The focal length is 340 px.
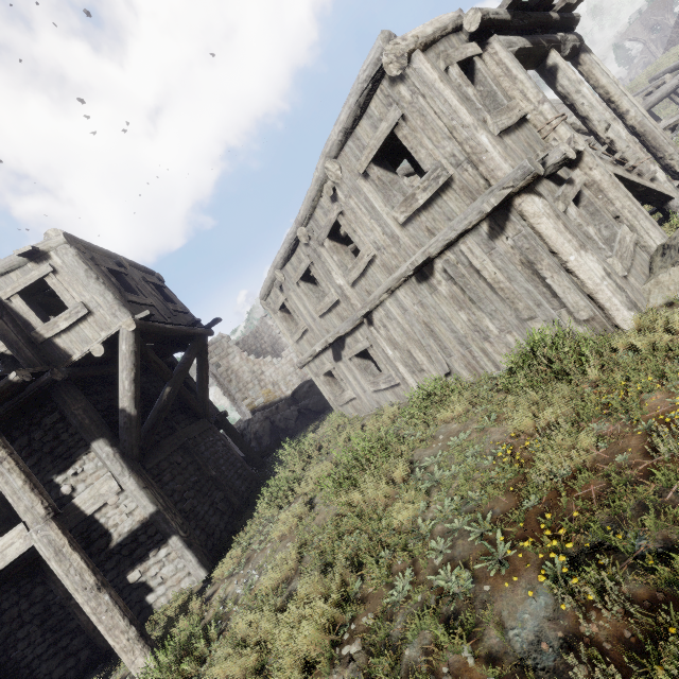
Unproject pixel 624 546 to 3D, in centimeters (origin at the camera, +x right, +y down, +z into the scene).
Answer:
(204, 148, 243)

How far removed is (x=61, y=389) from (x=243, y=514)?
595cm

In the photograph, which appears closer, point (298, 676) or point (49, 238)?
point (298, 676)

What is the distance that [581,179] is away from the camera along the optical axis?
5699 mm

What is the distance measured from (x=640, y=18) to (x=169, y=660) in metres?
101

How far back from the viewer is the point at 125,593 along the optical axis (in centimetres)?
777

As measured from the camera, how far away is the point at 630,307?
467 centimetres

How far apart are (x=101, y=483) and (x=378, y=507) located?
6.61 m

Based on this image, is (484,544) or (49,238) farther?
(49,238)

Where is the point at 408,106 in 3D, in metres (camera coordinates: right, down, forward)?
(1.08, -3.63, 5.29)

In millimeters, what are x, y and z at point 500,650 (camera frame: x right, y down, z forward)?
(1127, 2184, 2381)

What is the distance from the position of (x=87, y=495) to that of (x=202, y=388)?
17.1ft

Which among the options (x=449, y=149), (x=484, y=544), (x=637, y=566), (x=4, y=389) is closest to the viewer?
(x=637, y=566)

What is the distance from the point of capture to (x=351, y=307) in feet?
29.4

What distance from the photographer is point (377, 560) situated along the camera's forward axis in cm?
409

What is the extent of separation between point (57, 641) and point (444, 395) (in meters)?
10.3

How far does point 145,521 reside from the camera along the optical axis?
782 cm

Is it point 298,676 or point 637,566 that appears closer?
point 637,566

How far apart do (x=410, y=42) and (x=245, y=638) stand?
8335 mm

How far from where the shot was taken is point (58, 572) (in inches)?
218

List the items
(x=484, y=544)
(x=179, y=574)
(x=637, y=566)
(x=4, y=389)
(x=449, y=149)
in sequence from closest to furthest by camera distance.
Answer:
(x=637, y=566), (x=484, y=544), (x=449, y=149), (x=4, y=389), (x=179, y=574)

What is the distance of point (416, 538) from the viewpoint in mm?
3945

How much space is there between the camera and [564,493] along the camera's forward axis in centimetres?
305
